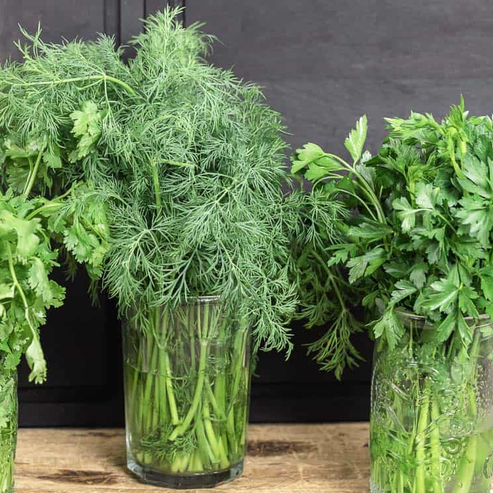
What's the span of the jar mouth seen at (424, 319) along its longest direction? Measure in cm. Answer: 8.1
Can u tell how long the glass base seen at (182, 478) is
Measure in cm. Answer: 8.5
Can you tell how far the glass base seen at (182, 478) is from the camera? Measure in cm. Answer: 92.6
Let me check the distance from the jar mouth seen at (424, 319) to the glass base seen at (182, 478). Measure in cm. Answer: 21.8
